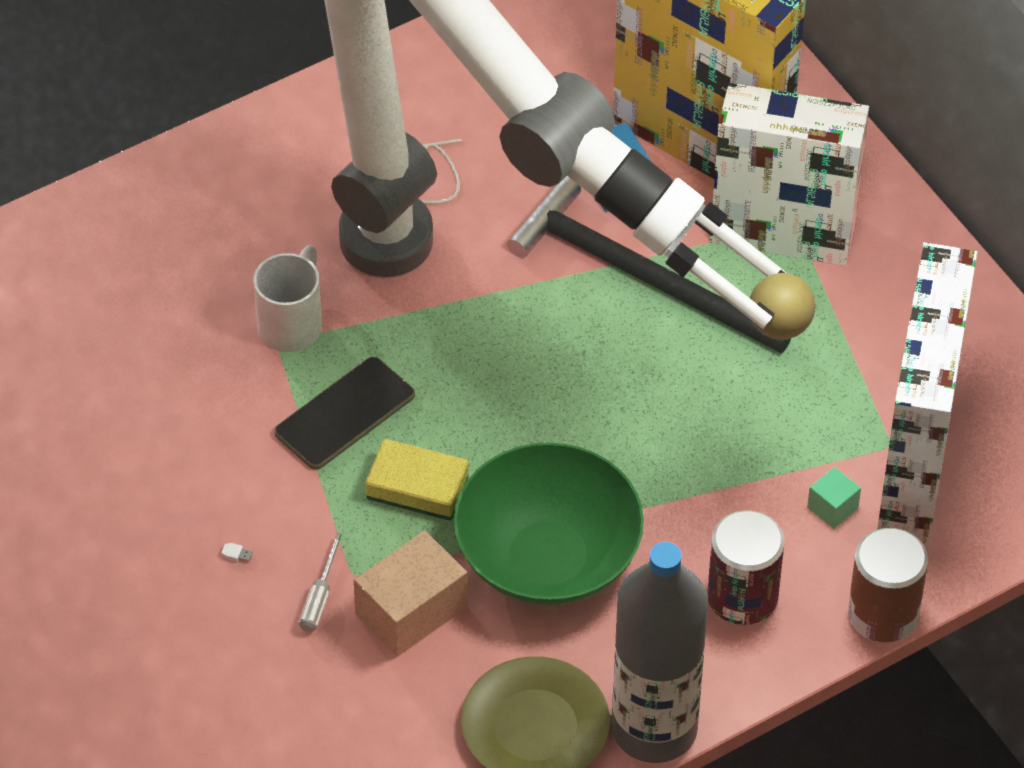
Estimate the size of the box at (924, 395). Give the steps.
Physical span ≈ 29.8 cm
Edges: (902, 529), (949, 247)
Span in the image = √((949 − 902)² + (529 − 247)²) = 286 px
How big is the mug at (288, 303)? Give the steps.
Physical span ≈ 10.7 cm
Edges: (284, 253), (292, 351)
Span in the image = √((292 − 284)² + (351 − 253)²) = 98 px
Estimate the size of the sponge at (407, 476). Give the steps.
Physical span ≈ 9.7 cm
Edges: (372, 467), (460, 490)
Span in the image = √((460 − 372)² + (490 − 467)²) = 91 px
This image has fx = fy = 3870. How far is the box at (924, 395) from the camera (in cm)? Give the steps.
Distance from the camera = focal length × physical span / span in the image = 3870 × 29.8 / 286 = 403.2 cm
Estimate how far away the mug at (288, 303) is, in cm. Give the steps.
Distance from the camera = focal length × physical span / span in the image = 3870 × 10.7 / 98 = 422.5 cm
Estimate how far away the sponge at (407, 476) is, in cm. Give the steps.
Distance from the camera = focal length × physical span / span in the image = 3870 × 9.7 / 91 = 412.5 cm
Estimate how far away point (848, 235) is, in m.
4.24
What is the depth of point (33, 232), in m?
4.31
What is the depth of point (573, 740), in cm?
391.8
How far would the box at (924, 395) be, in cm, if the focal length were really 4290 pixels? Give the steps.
Distance from the camera = focal length × physical span / span in the image = 4290 × 29.8 / 286 = 447.0 cm
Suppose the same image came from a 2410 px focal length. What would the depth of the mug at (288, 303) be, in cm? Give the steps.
Distance from the camera = focal length × physical span / span in the image = 2410 × 10.7 / 98 = 263.1 cm
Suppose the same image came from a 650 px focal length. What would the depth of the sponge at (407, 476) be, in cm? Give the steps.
Distance from the camera = focal length × physical span / span in the image = 650 × 9.7 / 91 = 69.3 cm
